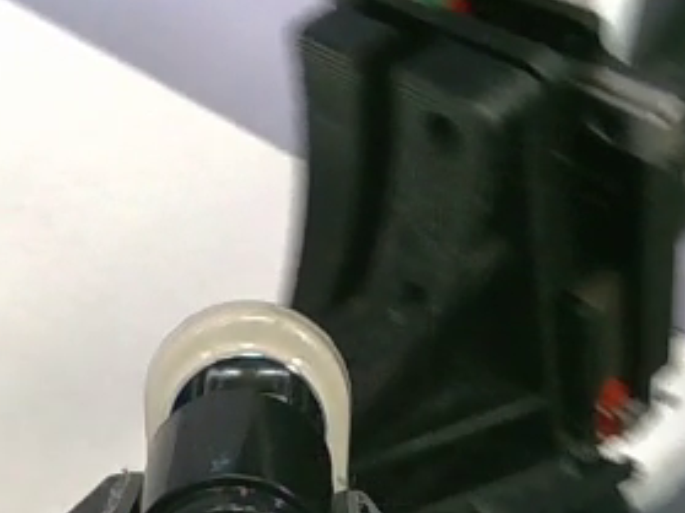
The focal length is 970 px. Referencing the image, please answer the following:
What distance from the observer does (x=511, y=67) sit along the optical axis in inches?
6.42

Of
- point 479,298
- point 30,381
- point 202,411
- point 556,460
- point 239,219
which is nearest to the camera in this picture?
point 202,411

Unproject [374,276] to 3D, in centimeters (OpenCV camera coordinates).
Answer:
(0.6, 0.4, 19.1)

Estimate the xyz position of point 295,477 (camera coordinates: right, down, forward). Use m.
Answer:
(-0.006, 0.029, 0.124)

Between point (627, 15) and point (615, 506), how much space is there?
0.326 meters

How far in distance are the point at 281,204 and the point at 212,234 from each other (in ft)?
0.219

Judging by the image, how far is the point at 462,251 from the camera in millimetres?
172

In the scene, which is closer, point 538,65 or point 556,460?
point 538,65

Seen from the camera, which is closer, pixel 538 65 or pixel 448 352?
pixel 538 65

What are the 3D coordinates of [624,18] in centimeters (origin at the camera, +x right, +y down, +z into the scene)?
(4.7, -3.9, 17.1)

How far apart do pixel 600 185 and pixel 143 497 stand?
9.9 centimetres

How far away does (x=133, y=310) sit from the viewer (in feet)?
1.951

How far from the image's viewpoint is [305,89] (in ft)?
0.629

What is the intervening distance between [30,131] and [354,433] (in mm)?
521

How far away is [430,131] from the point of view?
0.553ft

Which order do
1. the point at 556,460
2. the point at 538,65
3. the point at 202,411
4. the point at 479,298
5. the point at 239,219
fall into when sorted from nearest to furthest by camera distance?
the point at 202,411 < the point at 538,65 < the point at 479,298 < the point at 556,460 < the point at 239,219

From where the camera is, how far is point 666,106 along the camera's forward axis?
158 mm

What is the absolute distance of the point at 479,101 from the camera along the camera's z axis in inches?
6.23

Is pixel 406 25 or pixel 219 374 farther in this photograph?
pixel 406 25

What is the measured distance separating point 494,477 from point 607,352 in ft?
0.131

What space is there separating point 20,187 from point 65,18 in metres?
0.212

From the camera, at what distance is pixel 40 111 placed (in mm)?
672

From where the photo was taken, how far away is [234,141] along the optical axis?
2.401 ft
